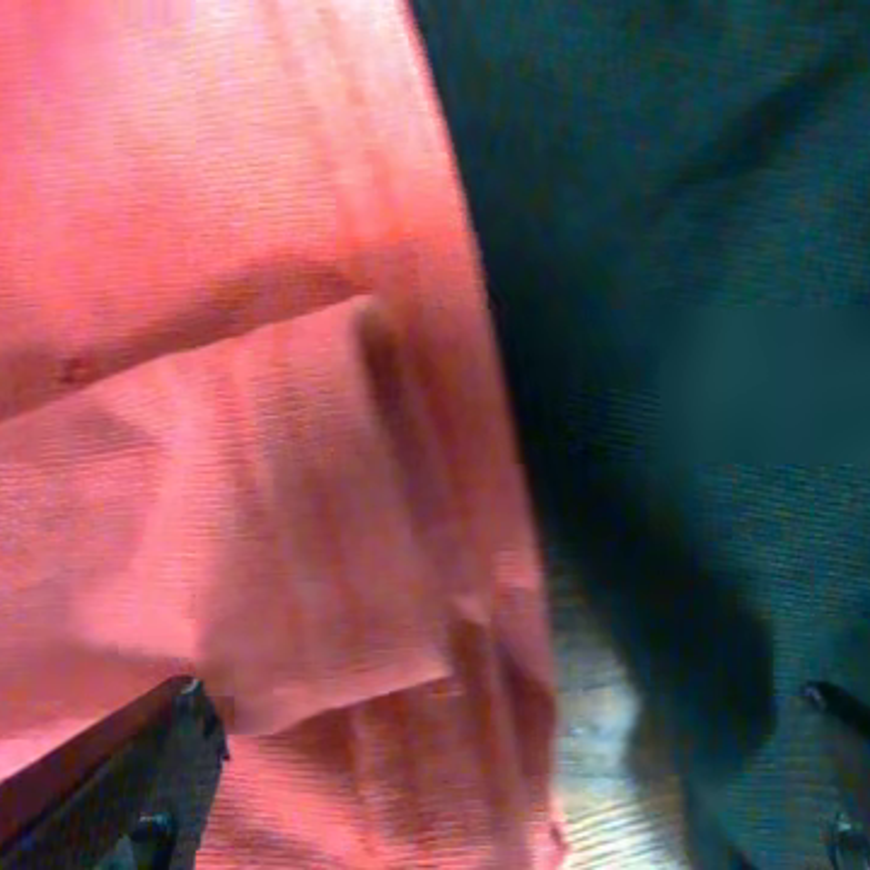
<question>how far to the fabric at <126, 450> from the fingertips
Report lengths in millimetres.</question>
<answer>59 mm from the fingertips.</answer>
